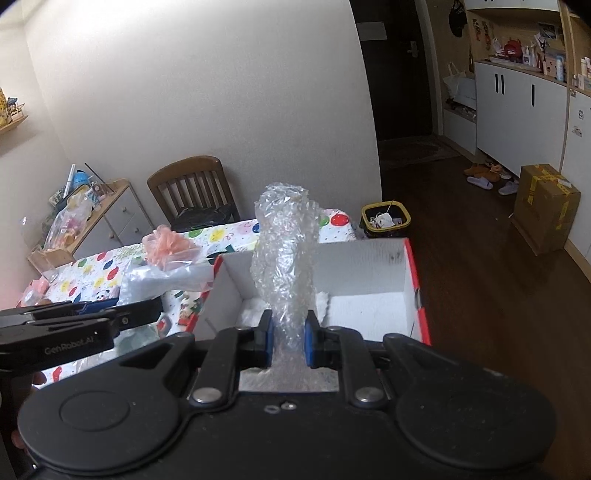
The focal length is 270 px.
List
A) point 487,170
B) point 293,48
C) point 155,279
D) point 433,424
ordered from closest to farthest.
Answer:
point 433,424, point 155,279, point 293,48, point 487,170

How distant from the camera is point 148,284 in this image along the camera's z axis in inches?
7.97

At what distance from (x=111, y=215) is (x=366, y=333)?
1.247m

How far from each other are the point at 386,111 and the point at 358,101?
1.729 m

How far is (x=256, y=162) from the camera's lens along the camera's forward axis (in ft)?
4.175

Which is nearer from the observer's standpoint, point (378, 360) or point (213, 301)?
point (378, 360)

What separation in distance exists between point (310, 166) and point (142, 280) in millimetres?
1197

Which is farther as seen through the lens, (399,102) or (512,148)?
(399,102)

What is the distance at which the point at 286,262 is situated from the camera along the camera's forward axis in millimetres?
140

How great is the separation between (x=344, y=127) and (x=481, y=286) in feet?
3.428

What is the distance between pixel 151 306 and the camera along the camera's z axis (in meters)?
0.182

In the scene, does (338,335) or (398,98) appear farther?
(398,98)

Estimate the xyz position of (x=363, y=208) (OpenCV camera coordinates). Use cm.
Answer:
(37.5, -22.4, 137.3)

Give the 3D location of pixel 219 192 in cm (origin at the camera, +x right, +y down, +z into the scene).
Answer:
(-34.7, -29.0, 128.9)

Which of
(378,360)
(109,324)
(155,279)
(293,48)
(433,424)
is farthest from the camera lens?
(293,48)

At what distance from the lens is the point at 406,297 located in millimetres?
366

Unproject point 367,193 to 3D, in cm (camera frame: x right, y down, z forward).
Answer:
(40.5, -30.8, 139.5)

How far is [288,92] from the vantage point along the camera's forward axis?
1062 mm

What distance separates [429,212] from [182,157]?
61.36 inches

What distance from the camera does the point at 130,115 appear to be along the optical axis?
1056 millimetres

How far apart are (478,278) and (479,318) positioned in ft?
0.846

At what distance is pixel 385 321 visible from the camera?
14.87 inches

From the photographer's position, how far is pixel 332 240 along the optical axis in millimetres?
546
